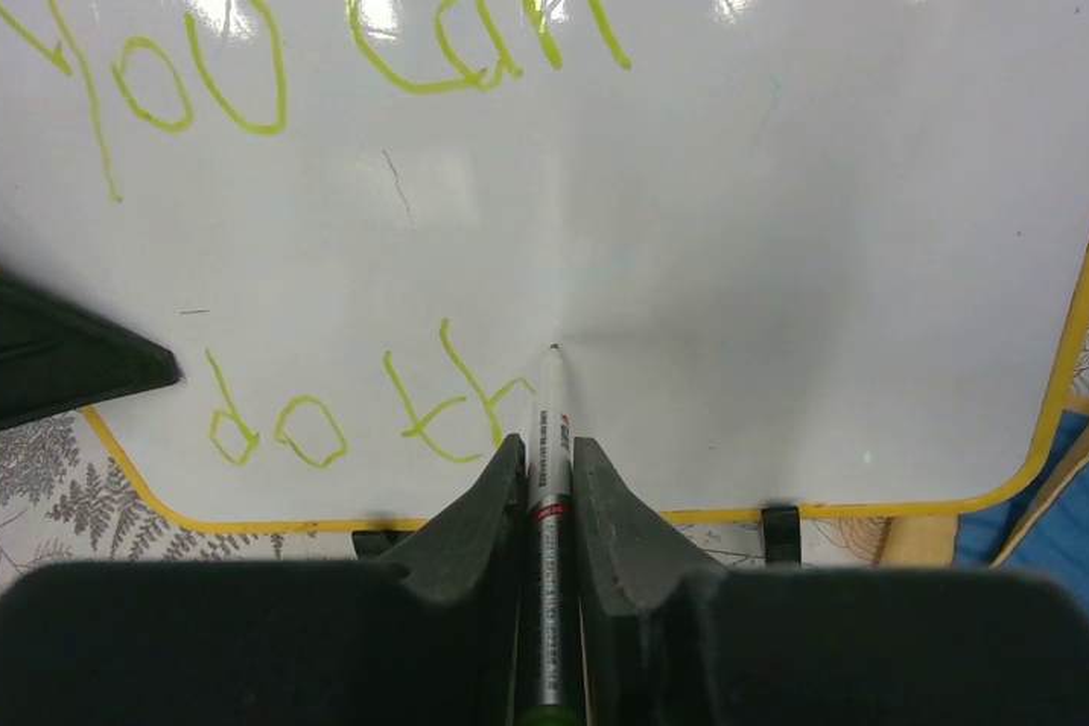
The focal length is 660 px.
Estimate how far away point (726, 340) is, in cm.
20.8
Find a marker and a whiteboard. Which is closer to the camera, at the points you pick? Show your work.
Marker: pixel (548, 635), depth ≈ 9.1 cm
Whiteboard: pixel (753, 197), depth ≈ 18.0 cm
Depths: 9.1 < 18.0
Closer to the camera: marker
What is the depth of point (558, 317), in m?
0.210
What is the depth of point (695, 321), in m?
0.205
